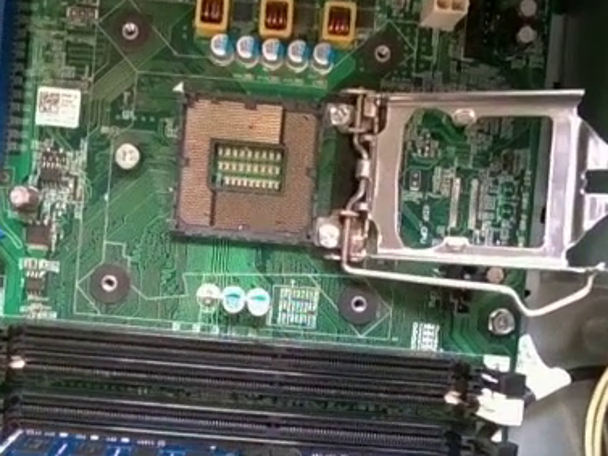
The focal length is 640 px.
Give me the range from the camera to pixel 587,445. The camera is 20.5 centimetres from pixel 587,445.
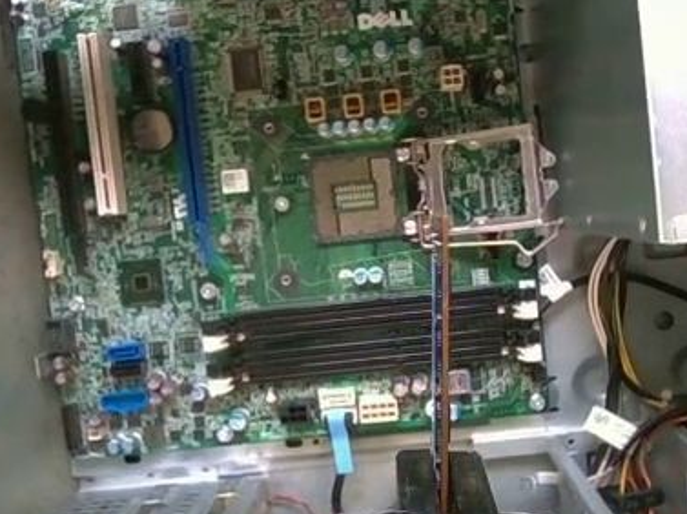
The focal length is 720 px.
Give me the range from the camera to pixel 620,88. The camera is 22.6 centimetres from pixel 620,88.
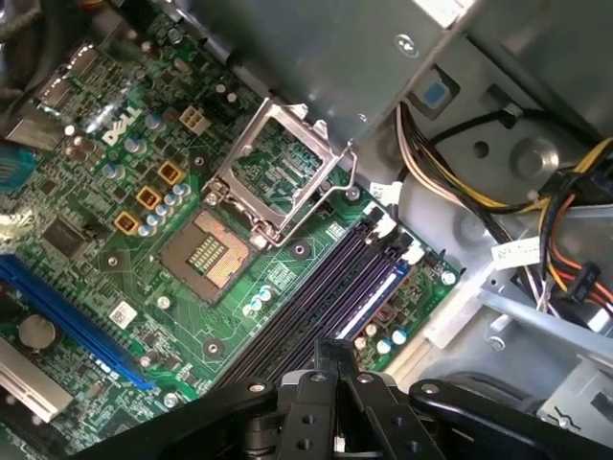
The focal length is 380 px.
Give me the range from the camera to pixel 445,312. The camera is 22.2 centimetres from pixel 445,312.
